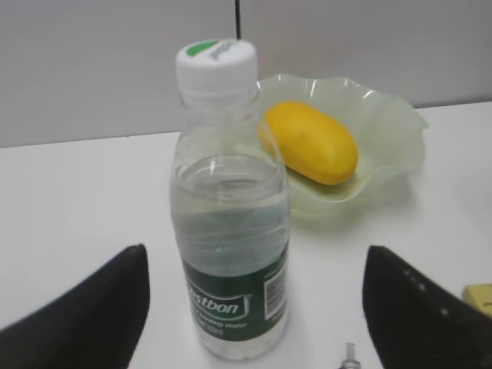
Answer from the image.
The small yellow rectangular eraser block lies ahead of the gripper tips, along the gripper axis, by 9.6 cm.
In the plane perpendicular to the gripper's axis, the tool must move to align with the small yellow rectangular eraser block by 14.2 cm to the right and 8.7 cm down.
